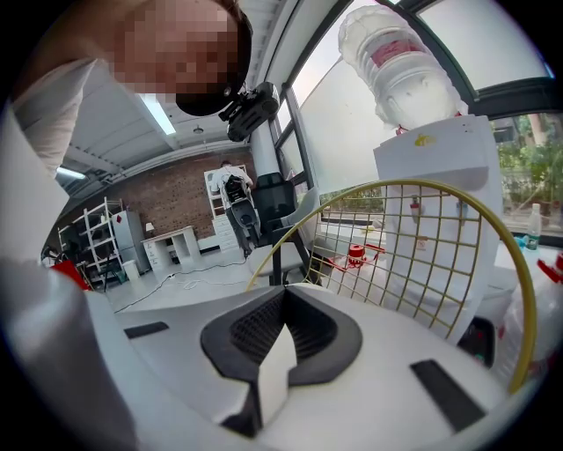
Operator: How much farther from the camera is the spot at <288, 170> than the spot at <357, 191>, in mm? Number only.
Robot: 2291
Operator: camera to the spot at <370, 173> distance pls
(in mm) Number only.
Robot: 1026
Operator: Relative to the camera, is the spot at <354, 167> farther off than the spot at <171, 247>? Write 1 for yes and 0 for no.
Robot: 0
